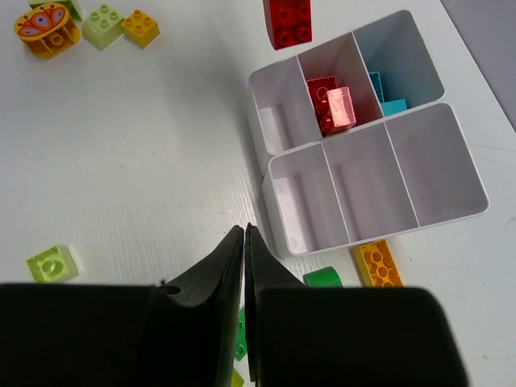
Q1. right shift needed to reach the red lego at x=318, y=86?
a) No b) Yes
A1. b) Yes

Q2. Would the red lego at x=318, y=86 remain out ahead of the end effector after it moves 9 cm forward?
a) No b) Yes
A2. b) Yes

